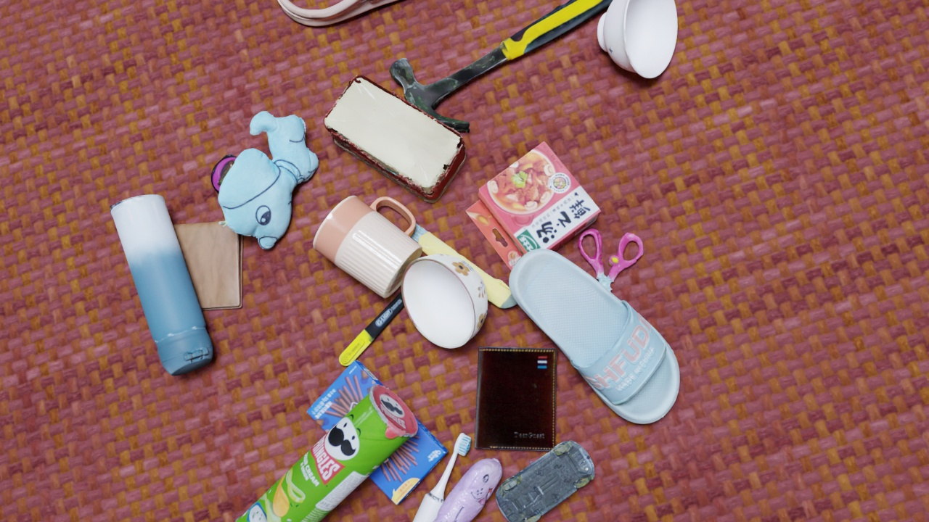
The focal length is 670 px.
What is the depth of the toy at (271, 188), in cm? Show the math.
Edges: (295, 115), (236, 233)
Actual span across the view: about 16.5 cm
Apparent span = sqrt((295 - 236)^2 + (233 - 115)^2) = 132 px
Depth = focal length * actual span / apparent span = 670 * 16.5 / 132 = 83.8 cm
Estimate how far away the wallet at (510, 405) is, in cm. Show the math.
Edges: (515, 347), (516, 450)
Actual span across the view: about 12.4 cm
Apparent span = sqrt((516 - 515)^2 + (450 - 347)^2) = 103 px
Depth = focal length * actual span / apparent span = 670 * 12.4 / 103 = 80.7 cm
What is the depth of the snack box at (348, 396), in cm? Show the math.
Edges: (331, 384), (423, 478)
Actual span across the view: about 15.9 cm
Apparent span = sqrt((423 - 331)^2 + (478 - 384)^2) = 132 px
Depth = focal length * actual span / apparent span = 670 * 15.9 / 132 = 80.7 cm
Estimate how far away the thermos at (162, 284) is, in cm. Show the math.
Edges: (134, 196), (192, 370)
Actual span across the view: about 22.6 cm
Apparent span = sqrt((192 - 134)^2 + (370 - 196)^2) = 183 px
Depth = focal length * actual span / apparent span = 670 * 22.6 / 183 = 82.7 cm
